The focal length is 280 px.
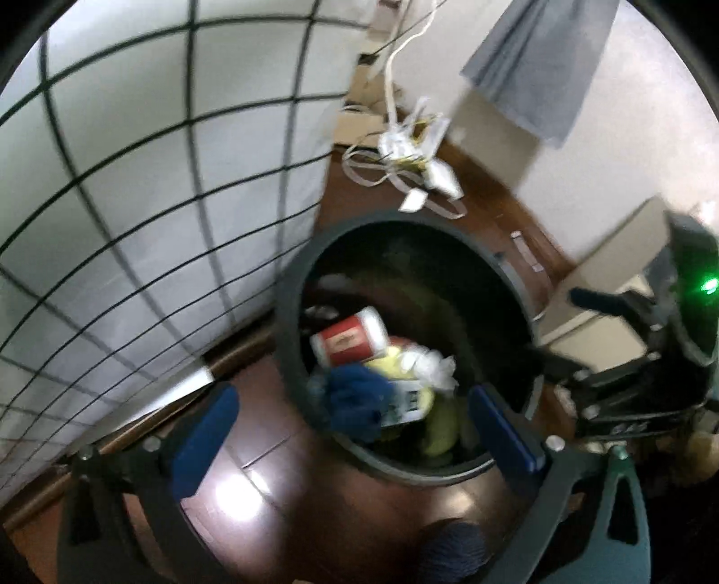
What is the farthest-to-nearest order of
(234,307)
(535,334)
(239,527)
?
(239,527) > (535,334) > (234,307)

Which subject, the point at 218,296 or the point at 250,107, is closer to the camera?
the point at 250,107

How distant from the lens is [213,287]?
0.158 m

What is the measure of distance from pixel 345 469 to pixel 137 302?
0.350 metres

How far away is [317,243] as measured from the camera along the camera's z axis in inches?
8.29

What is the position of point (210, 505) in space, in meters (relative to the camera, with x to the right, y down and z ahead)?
(-0.199, 0.282, 0.275)

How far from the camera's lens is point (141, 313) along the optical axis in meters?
0.122

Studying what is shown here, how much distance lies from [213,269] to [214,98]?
100mm

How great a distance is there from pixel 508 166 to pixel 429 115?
315 millimetres

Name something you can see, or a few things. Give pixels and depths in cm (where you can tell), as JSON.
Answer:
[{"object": "red paper cup", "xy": [351, 339], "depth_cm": 32.2}, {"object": "dark round bin", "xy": [288, 315], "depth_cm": 18.0}, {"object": "black grid", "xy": [135, 202], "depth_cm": 7.4}, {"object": "blue cloth", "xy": [355, 400]}]

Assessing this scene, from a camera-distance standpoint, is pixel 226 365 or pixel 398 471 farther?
pixel 226 365

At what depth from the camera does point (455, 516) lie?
337 mm

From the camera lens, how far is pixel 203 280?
0.145 m

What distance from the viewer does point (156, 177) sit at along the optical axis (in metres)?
0.074

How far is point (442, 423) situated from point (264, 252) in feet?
0.924

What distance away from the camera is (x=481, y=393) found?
9.3cm

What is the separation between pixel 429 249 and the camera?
279mm

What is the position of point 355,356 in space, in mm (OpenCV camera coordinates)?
(6, 60, 321)
